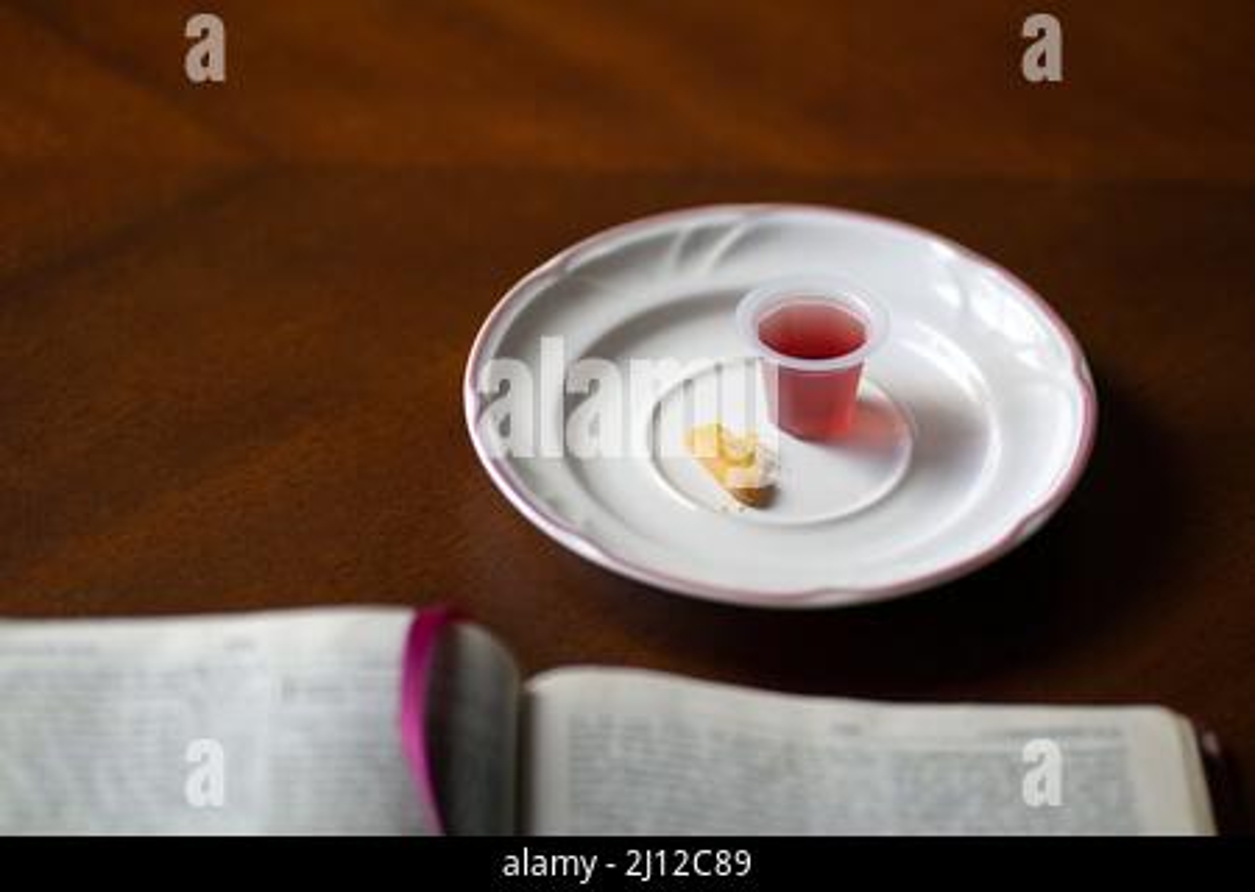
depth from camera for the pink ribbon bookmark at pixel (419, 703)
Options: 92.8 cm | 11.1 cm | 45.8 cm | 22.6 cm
45.8 cm
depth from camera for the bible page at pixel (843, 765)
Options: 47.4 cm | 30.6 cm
47.4 cm
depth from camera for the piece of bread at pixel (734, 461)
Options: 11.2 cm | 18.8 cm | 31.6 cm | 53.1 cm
53.1 cm
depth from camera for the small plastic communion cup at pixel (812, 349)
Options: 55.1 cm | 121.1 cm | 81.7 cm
55.1 cm
